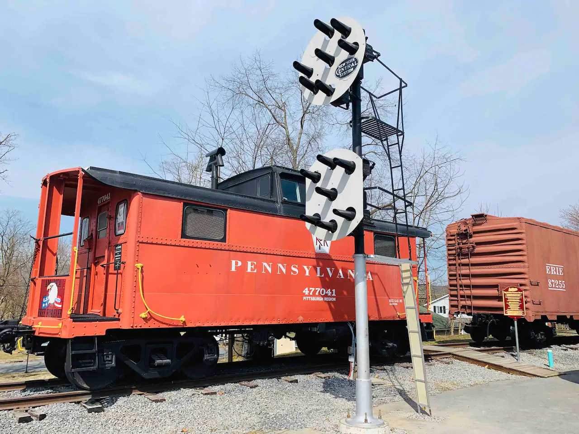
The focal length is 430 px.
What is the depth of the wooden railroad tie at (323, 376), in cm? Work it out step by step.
Endpoints: (314, 375), (331, 376)
Real size ≈ 33.4 cm
Size in pixels = sqrt((331 - 314)^2 + (376 - 375)^2) = 17 px
Depth = focal length * real size / size in pixels = 430 * 33.4 / 17 = 844.8 cm
